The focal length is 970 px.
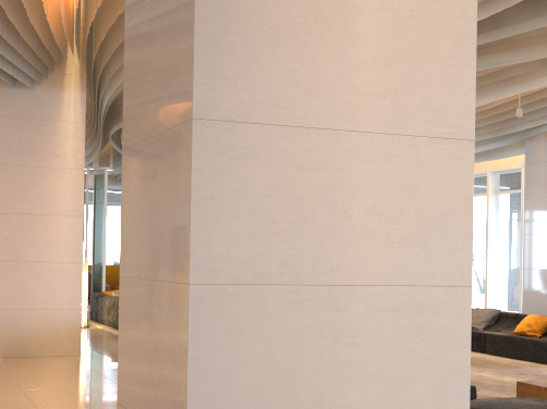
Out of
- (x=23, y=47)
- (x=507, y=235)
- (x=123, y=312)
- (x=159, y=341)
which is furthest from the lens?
(x=507, y=235)

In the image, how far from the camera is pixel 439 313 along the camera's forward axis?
4023 mm

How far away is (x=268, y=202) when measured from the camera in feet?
12.4

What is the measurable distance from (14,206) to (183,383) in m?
9.61

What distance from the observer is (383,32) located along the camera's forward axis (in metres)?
3.99

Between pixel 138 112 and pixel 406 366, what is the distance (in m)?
1.70

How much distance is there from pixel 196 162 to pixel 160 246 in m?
0.54

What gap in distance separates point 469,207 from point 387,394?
871 millimetres

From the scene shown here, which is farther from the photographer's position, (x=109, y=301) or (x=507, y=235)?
(x=507, y=235)

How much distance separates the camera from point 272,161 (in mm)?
3787

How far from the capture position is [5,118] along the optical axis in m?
12.8

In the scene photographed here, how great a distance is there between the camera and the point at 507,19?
358 inches

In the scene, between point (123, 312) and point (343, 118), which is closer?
point (343, 118)

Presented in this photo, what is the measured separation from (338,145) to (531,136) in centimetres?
1381

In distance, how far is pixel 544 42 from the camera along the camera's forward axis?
975 cm

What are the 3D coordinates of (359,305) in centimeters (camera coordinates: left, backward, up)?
(-35, -389, -41)

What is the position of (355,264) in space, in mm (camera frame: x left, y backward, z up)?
(-334, -3896, -245)

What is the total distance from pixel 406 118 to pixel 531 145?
44.6 ft

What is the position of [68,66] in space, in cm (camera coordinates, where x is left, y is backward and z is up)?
(272, -1311, 182)

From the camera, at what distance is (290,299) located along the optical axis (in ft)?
12.4

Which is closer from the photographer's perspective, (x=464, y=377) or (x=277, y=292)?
(x=277, y=292)

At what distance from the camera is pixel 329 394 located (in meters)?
3.83

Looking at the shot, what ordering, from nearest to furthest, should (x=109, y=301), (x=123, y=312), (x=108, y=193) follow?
(x=123, y=312), (x=109, y=301), (x=108, y=193)
